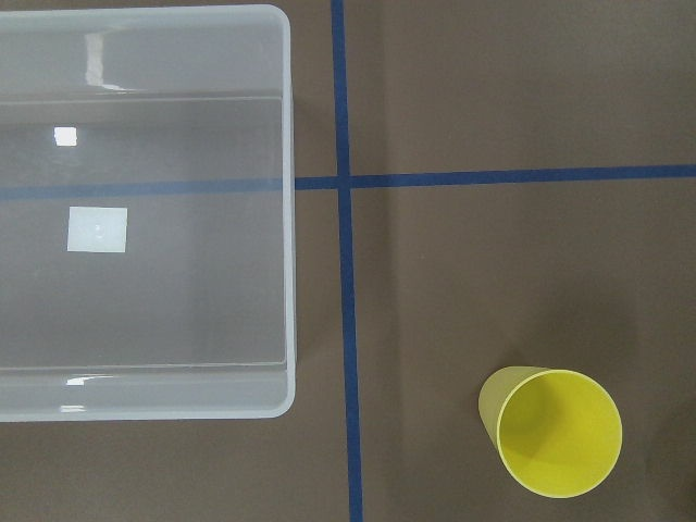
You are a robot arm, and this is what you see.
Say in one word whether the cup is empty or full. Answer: Empty
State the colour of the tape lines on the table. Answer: Dark blue
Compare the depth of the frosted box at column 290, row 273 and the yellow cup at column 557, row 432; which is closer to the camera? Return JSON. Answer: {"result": "frosted box"}
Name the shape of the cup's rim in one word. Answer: Round
